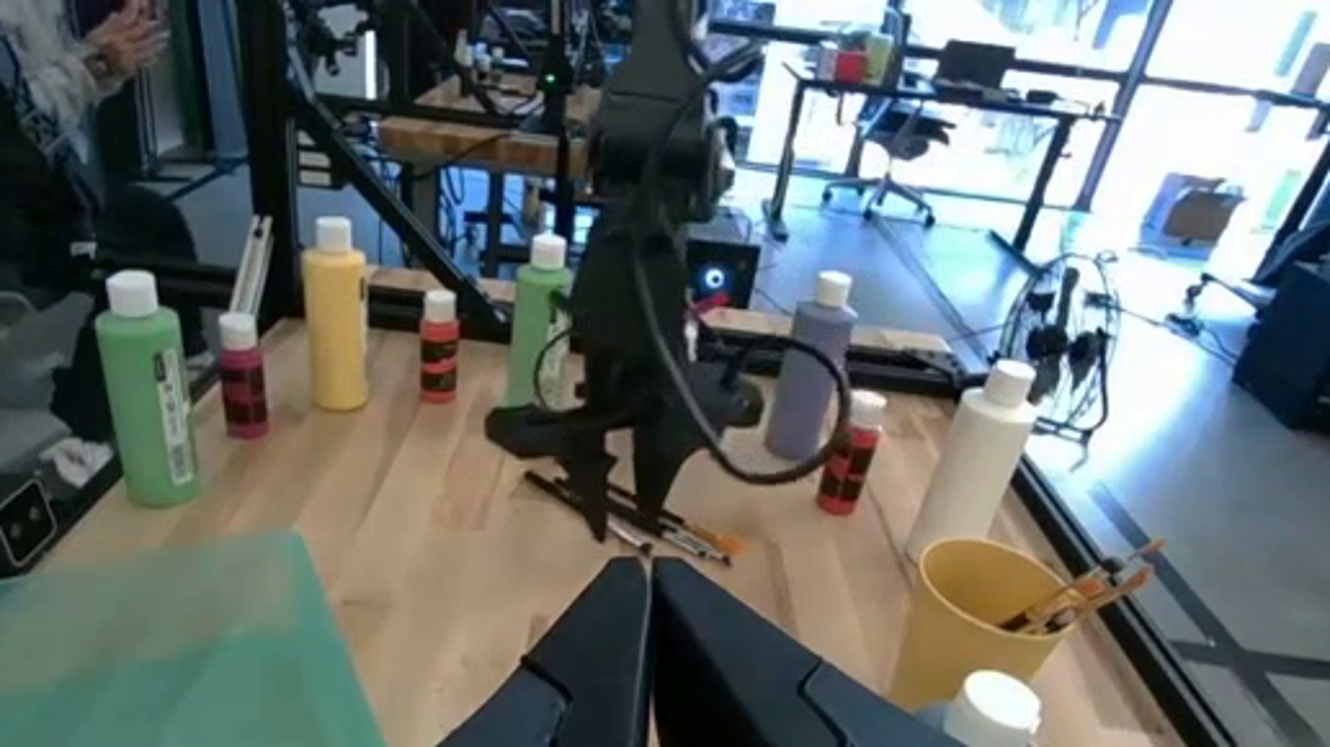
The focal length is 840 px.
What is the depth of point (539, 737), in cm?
6.2
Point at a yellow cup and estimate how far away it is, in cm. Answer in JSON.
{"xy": [983, 583], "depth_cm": 47.7}
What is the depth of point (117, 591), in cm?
45.9
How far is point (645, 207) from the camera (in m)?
0.433
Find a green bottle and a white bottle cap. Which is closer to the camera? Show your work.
Green bottle: at (140, 343), depth ≈ 53.5 cm
White bottle cap: at (993, 717), depth ≈ 28.4 cm
Depths: 28.4 < 53.5
Closer to the camera: white bottle cap
